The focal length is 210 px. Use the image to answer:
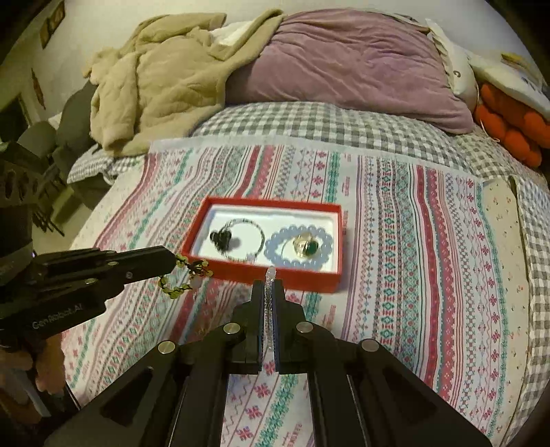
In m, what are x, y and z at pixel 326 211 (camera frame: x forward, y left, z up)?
(0.264, -0.071, 0.027)

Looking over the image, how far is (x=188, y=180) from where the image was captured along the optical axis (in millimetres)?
406

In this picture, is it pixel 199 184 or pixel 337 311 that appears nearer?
pixel 337 311

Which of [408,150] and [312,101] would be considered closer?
[408,150]

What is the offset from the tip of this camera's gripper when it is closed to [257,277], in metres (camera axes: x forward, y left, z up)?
(0.105, 0.015, -0.013)

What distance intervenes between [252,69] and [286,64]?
106 millimetres

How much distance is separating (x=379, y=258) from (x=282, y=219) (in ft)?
0.467

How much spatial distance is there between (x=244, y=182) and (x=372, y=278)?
26.5cm

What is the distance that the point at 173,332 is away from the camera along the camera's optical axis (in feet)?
0.749

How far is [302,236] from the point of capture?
24.8cm

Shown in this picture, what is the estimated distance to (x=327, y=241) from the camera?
0.241 meters

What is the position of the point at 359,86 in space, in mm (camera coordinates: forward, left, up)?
(452, -251, 414)

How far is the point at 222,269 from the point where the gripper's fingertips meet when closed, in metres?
0.124

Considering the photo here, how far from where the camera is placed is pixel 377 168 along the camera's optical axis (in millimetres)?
323

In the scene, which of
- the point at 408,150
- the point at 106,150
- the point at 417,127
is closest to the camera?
the point at 408,150

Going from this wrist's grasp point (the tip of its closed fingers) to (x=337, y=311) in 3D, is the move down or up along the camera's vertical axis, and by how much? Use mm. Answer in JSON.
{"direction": "down", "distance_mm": 55}

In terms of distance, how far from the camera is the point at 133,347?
0.701 ft

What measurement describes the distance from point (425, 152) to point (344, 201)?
0.248 metres

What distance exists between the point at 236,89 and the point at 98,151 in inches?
27.41

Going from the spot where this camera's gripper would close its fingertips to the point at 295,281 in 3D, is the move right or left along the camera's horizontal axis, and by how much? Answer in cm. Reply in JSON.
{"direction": "right", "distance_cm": 2.7}

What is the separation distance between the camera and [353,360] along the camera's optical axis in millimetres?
64

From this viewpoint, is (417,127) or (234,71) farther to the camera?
(234,71)

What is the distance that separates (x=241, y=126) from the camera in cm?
44.8

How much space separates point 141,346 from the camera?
0.215 m

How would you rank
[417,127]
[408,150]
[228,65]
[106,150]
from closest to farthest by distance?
[408,150] < [417,127] < [228,65] < [106,150]

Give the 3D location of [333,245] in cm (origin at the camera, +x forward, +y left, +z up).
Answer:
(23.8, -7.4, -1.4)

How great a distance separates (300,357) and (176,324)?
0.729ft
